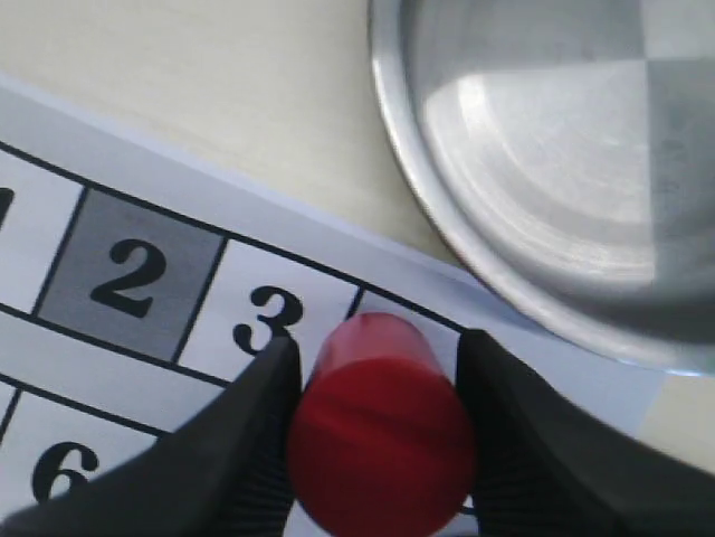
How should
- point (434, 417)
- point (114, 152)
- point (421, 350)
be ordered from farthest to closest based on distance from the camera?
point (114, 152), point (421, 350), point (434, 417)

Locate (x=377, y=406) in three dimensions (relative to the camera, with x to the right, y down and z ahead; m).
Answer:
(0.003, 0.026, 0.091)

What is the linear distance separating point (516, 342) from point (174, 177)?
121 millimetres

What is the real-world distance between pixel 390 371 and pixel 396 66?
0.075 meters

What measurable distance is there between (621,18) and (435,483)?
156 millimetres

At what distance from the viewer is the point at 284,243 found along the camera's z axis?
174mm

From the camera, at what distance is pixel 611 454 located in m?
0.068

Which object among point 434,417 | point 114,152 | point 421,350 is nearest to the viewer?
point 434,417

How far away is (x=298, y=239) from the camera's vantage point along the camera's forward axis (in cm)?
17.4

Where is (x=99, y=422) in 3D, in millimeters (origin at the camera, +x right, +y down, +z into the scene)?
(-81, 55, 175)

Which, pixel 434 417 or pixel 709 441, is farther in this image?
pixel 709 441

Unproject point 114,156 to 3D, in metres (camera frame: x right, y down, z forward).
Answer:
(-0.075, -0.028, 0.173)

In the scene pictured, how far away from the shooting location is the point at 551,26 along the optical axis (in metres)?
0.175

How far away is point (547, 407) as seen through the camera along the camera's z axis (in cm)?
8.2

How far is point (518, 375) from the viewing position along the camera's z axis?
0.093 meters

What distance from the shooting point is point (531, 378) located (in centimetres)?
9.2

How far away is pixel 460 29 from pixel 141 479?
0.509 ft

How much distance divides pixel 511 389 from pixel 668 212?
0.122 meters

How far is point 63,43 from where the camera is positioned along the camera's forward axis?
17.1 cm

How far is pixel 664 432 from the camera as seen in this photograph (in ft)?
0.593

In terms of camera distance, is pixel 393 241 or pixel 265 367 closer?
pixel 265 367

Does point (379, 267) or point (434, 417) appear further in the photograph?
point (379, 267)

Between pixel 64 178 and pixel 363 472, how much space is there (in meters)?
0.136
